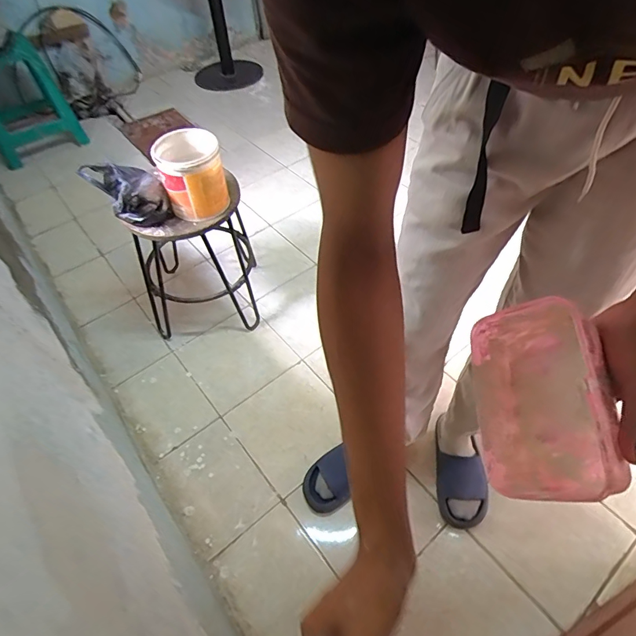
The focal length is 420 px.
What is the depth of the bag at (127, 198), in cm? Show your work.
Opposite edges: (78, 170), (173, 215)
True size ~ 26.6 cm
Apparent size = sqrt((173 - 78)**2 + (215 - 170)**2) = 105 px
Depth = focal length * true size / apparent size = 420 * 26.6 / 105 = 106.4 cm
